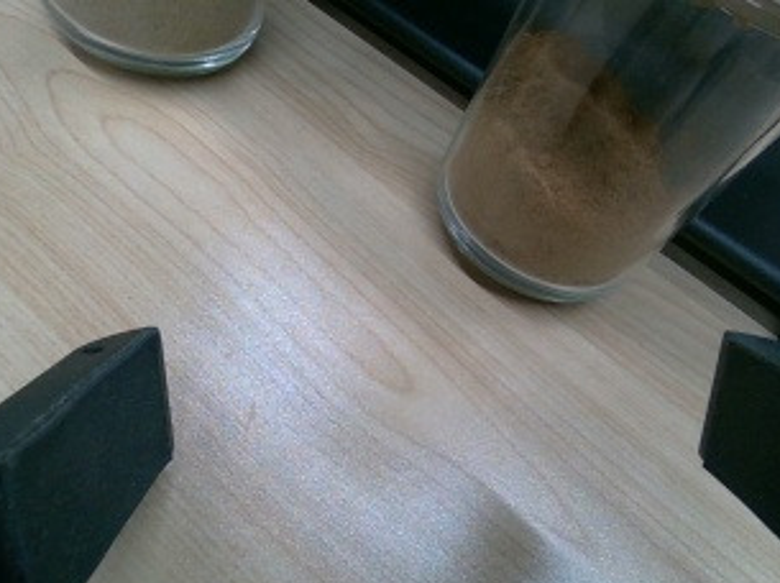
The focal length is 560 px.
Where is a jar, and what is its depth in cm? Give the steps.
Location: (162, 37)
Opposite edges: (67, 38), (254, 38)
Size in pixels = 254 - 67 = 187 px
Actual size ≈ 4.9 cm
Distance from the camera = focal length × actual size / size in pixels = 560 × 4.9 / 187 = 14.7 cm
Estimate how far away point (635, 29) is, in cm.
9.5
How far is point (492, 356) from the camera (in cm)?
13.5
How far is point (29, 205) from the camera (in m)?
0.121
